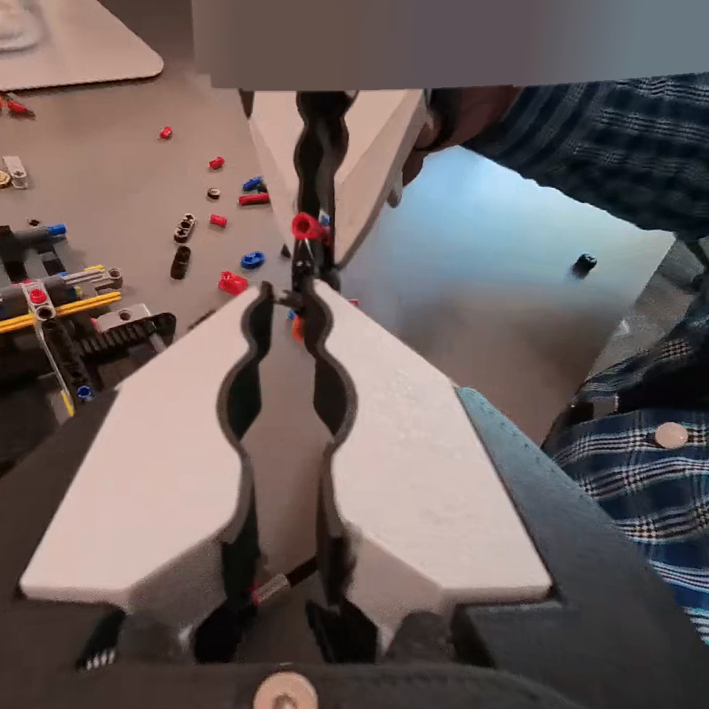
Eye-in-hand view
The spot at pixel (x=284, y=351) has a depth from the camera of 10.5 inches.
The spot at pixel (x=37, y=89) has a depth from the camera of 12.9 inches.
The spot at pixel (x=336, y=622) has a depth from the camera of 7.5 inches.
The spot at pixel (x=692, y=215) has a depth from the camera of 13.7 inches.
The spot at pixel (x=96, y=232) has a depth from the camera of 10.6 inches.
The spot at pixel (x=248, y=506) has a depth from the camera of 2.9 inches.
